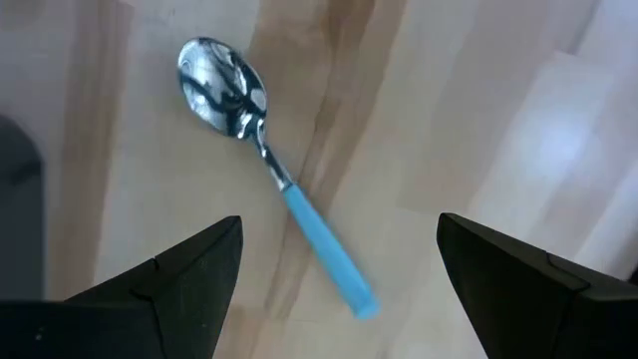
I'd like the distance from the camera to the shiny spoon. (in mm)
129 millimetres
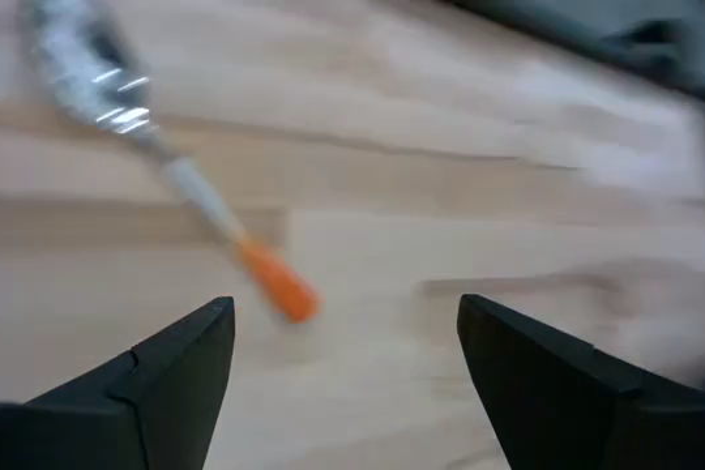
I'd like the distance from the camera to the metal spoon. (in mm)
212 millimetres
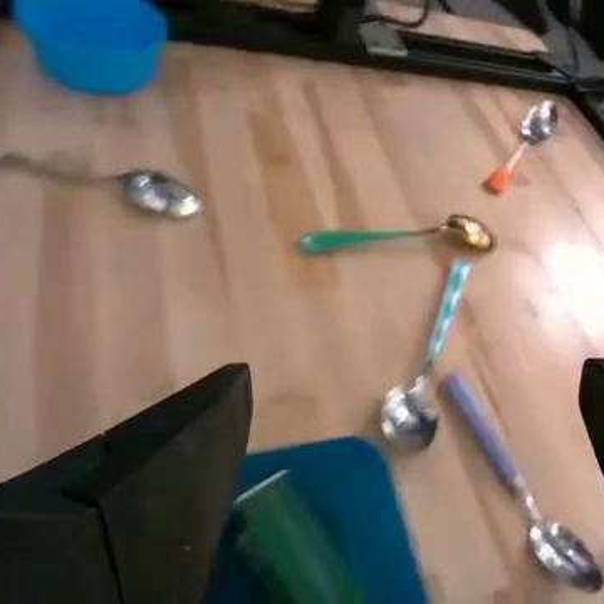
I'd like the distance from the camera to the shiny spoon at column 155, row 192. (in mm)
422 millimetres
